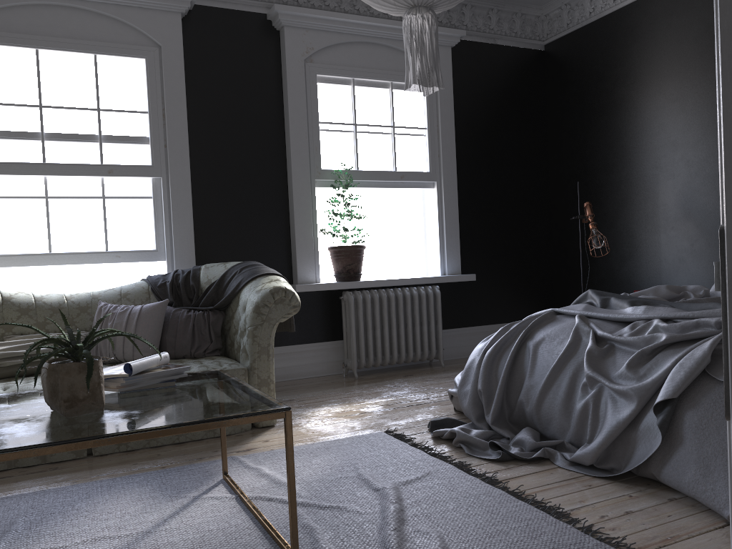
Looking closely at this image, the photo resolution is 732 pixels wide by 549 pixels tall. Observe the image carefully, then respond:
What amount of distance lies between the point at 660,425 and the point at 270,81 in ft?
15.3

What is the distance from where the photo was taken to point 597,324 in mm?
3642

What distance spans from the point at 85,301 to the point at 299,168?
7.44 ft

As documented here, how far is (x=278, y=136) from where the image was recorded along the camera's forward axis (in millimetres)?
6010

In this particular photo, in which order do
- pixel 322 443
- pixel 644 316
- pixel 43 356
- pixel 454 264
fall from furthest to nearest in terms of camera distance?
pixel 454 264 > pixel 322 443 > pixel 644 316 > pixel 43 356

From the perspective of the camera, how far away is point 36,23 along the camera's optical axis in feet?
16.5

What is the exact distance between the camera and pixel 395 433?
12.8ft

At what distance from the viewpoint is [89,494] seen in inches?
122

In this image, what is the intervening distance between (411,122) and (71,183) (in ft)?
10.8

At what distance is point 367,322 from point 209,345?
6.05ft

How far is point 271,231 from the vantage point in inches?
236

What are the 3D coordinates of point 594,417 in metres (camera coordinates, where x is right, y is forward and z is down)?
(1.13, 3.13, 0.65)

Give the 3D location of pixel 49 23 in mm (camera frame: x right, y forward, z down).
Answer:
(-2536, 5082, -2111)

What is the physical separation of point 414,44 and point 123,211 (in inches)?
134

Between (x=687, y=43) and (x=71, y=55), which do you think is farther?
(x=687, y=43)

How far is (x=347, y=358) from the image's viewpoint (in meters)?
6.12

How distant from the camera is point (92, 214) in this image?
5286 millimetres

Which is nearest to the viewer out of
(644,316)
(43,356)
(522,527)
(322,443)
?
(43,356)

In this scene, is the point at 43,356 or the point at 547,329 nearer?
the point at 43,356

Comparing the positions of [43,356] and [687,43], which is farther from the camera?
[687,43]

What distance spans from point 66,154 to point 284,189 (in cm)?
188

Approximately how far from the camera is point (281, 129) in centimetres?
602

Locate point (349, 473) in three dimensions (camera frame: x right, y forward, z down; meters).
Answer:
(-0.08, 3.21, 0.94)
